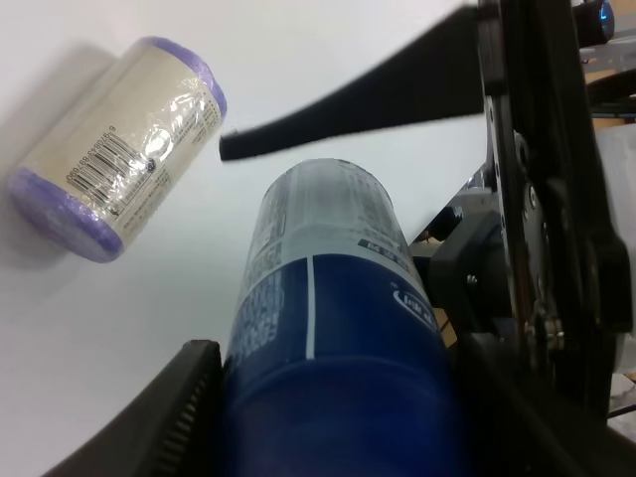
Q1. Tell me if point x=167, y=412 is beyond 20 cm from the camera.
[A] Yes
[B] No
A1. B

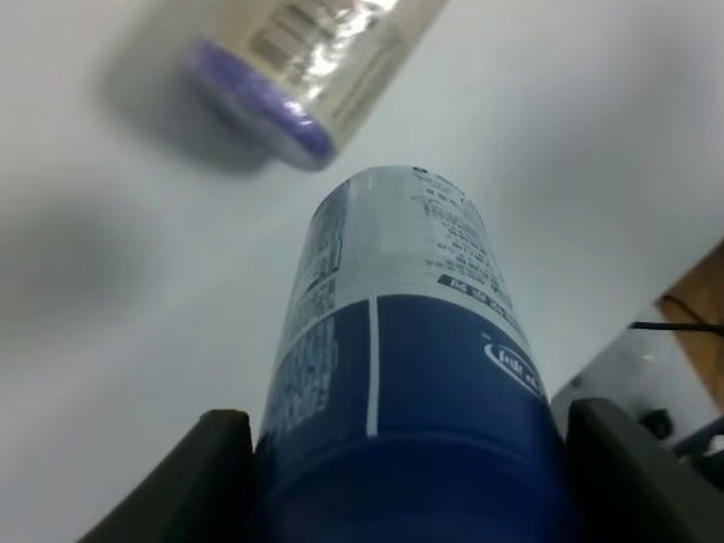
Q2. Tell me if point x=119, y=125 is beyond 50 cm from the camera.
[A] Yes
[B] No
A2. B

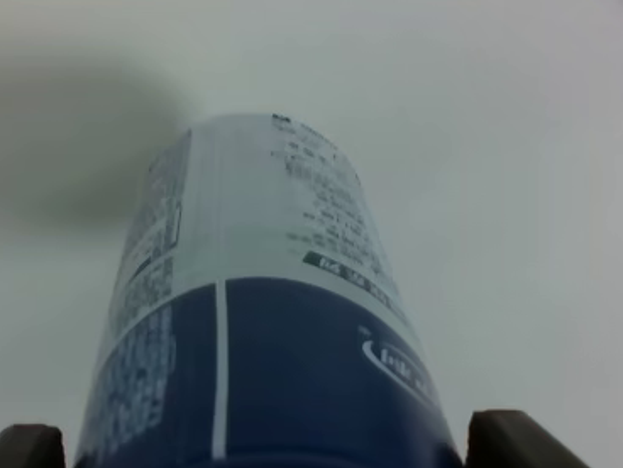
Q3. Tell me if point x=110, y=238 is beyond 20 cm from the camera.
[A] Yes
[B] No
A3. A

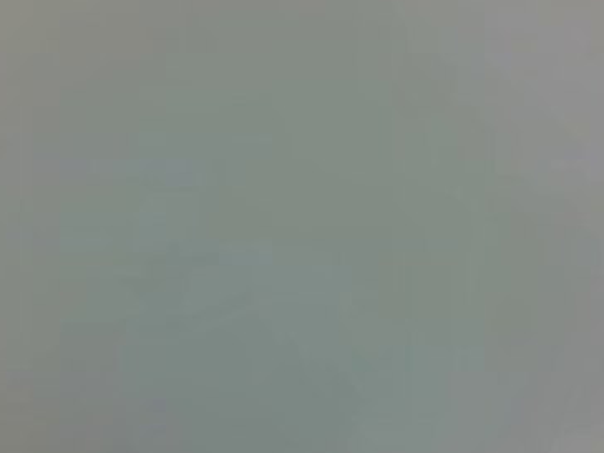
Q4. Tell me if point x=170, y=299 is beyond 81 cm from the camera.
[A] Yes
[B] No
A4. B

